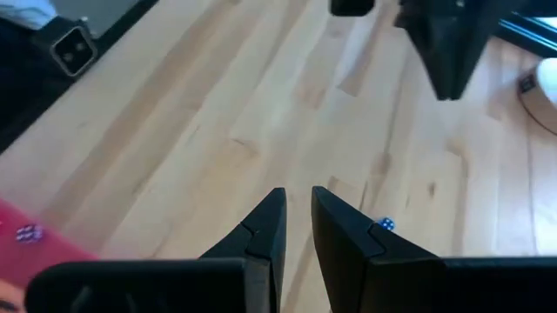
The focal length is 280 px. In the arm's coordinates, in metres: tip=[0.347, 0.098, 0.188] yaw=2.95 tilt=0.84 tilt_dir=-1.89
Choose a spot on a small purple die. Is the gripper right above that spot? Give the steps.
Small purple die: pixel (30, 233)
Where the gripper would land: (260, 262)
Error right in the image ≈ -0.212 m
Error up in the image ≈ 0.019 m
Image right, in the arm's axes = (cos(yaw), sin(yaw)) = (cos(2.95), sin(2.95)) = (-0.982, 0.190)
Image up, in the arm's axes = (-sin(yaw), cos(yaw)) = (-0.190, -0.982)
Move = error right × image right + error up × image up = -0.212 × (-0.982, 0.190) + 0.019 × (-0.190, -0.982) = (0.205, -0.059) m
New position = tip + move = (0.347, 0.098) + (0.205, -0.059) = (0.552, 0.039) m
Distance to move = √(0.205² + (-0.059)²) = 0.213 m
Lined up (within 0.02 m)? 0.213 ≥ 0.02, so no
